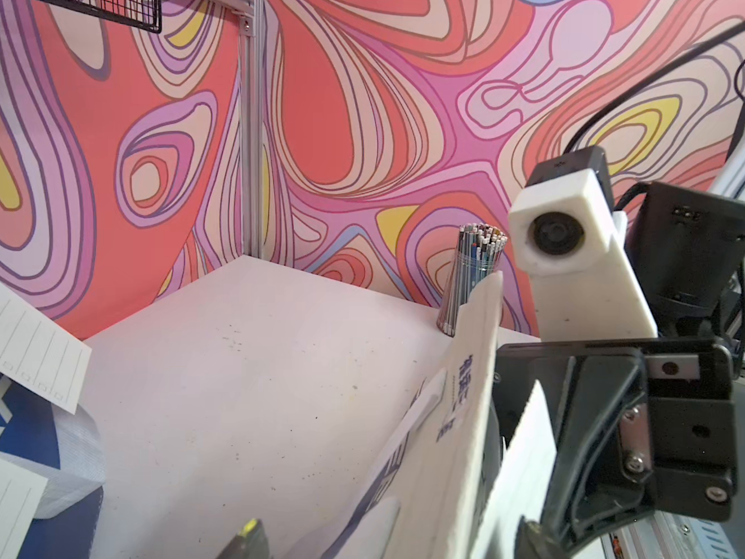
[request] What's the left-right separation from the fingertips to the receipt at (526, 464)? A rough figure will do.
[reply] 4 centimetres right
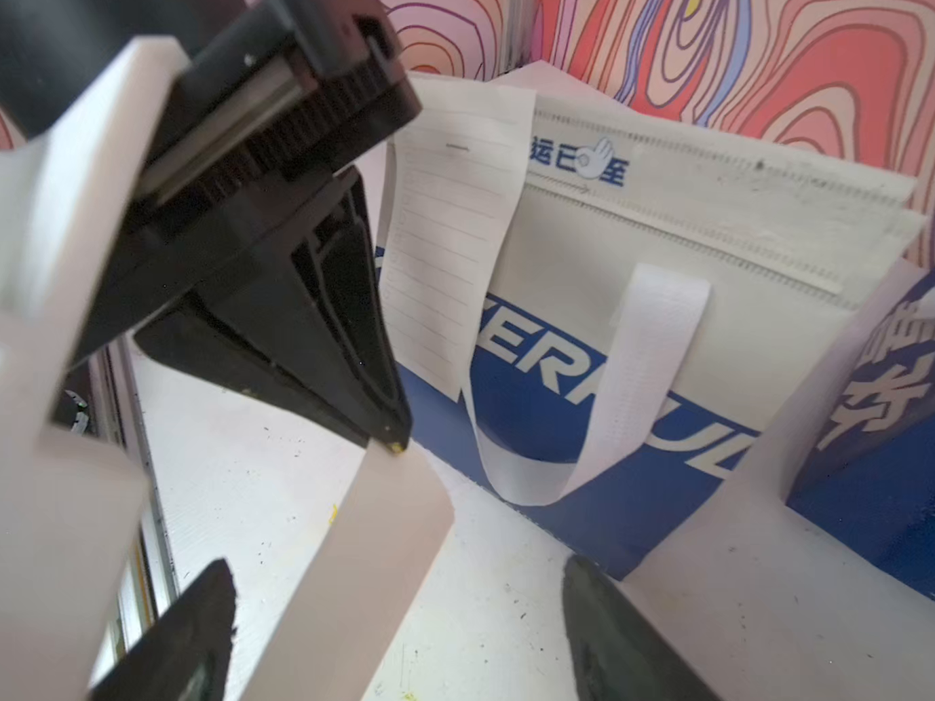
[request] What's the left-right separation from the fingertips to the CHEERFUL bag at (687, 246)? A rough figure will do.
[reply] 11 centimetres right
